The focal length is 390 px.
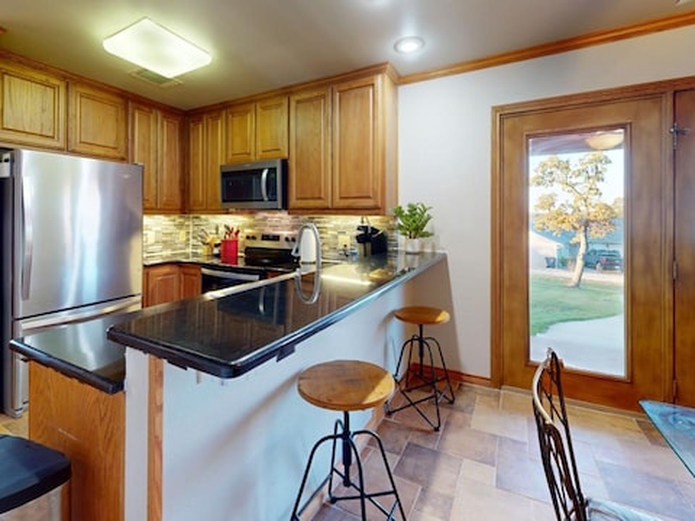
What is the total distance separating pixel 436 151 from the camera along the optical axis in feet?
10.3

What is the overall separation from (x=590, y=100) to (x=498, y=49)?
0.71 metres

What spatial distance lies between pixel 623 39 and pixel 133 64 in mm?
3409

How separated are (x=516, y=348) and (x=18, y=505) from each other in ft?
9.50

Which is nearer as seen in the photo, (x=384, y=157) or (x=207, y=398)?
(x=207, y=398)

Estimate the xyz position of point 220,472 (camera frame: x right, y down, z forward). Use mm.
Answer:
(-384, 641, 1163)

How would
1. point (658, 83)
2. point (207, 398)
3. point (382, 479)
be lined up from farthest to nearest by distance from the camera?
point (658, 83)
point (382, 479)
point (207, 398)

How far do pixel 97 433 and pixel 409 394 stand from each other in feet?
7.34

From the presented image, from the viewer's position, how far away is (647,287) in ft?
8.41

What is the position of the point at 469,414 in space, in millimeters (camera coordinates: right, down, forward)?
(810, 1023, 2602)

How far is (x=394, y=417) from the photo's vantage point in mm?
2522

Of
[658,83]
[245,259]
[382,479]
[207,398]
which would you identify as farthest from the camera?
[245,259]

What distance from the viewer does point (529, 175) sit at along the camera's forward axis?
287 centimetres

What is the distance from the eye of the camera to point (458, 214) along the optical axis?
309cm

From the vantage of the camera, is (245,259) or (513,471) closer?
(513,471)

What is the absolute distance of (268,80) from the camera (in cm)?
327

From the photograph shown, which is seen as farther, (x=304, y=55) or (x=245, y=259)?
(x=245, y=259)

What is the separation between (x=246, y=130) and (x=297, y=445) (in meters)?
3.02

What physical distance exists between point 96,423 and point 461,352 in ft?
8.62

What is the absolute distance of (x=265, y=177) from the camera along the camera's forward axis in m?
3.50

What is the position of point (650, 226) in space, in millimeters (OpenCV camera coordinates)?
(1932, -217, 2537)

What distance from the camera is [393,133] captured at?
3.20 m

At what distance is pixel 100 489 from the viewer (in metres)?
1.07
